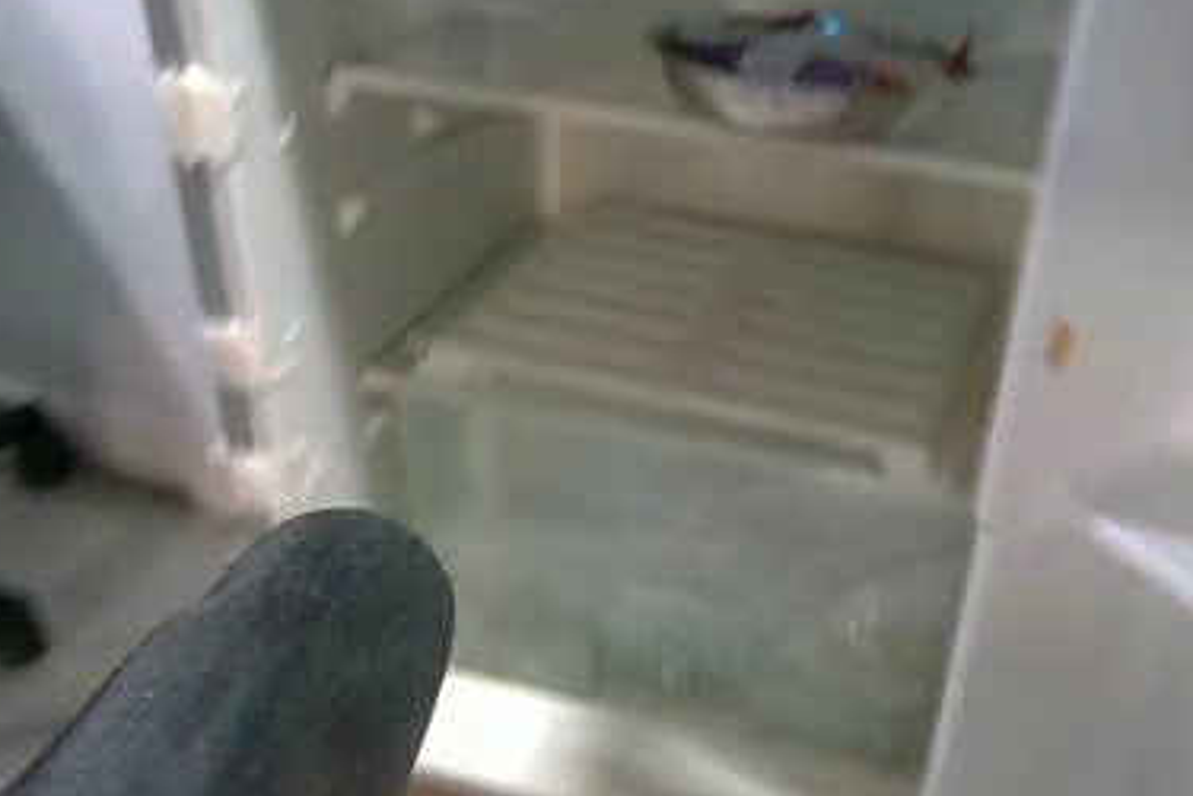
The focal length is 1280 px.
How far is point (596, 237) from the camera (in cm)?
85.2
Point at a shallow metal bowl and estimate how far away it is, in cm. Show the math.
Location: (806, 68)
Edges: (666, 74), (971, 74)
Apparent size = 971 - 666 = 305 px
Physical size ≈ 13.8 cm
Distance = focal length · physical size / apparent size = 1280 · 13.8 / 305 = 57.9 cm
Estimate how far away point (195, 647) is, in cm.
7.4
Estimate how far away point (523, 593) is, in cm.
79.8
